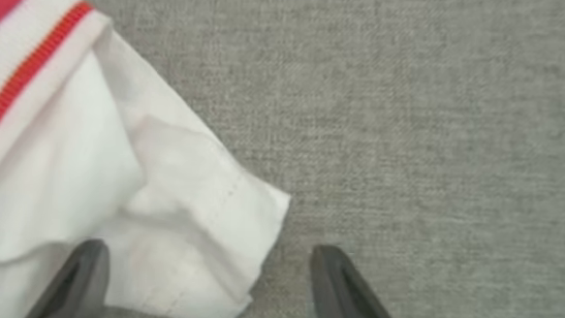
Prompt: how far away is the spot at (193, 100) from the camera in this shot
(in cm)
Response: About 12.0 cm.

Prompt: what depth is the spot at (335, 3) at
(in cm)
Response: About 12.9 cm.

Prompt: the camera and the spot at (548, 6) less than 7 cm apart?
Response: No

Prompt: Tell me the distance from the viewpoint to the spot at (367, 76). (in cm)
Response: Around 12.4 cm.

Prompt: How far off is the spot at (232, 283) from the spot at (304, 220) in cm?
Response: 2.3 cm

